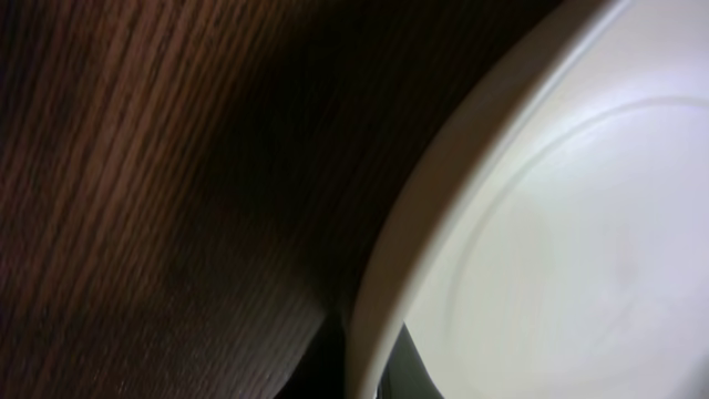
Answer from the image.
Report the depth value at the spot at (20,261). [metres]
Its depth is about 0.079 metres.
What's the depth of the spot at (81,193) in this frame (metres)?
0.077 metres from the camera.
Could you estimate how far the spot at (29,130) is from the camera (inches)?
Roughly 2.8 inches from the viewpoint.
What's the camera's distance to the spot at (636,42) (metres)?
The camera is 0.086 metres from the spot at (636,42).
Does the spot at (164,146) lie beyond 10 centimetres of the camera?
No.
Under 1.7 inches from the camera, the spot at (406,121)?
No.
